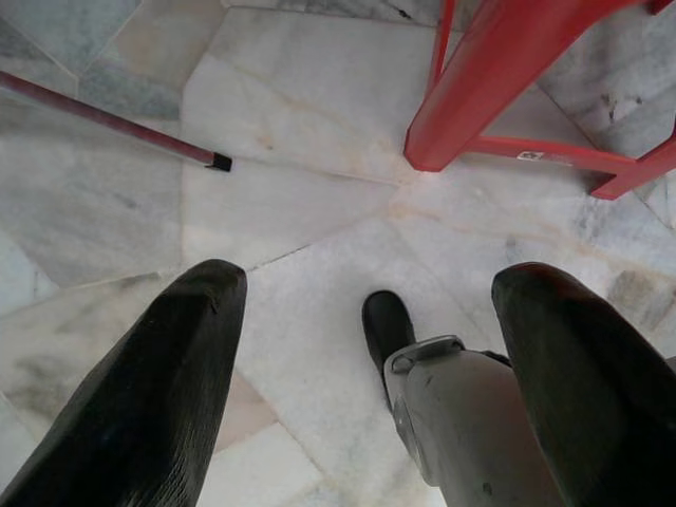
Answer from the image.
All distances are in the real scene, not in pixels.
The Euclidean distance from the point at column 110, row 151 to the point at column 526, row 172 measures 0.644 m.
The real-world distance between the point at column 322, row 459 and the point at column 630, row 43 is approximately 0.792 m.
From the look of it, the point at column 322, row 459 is 0.643 m from the camera.
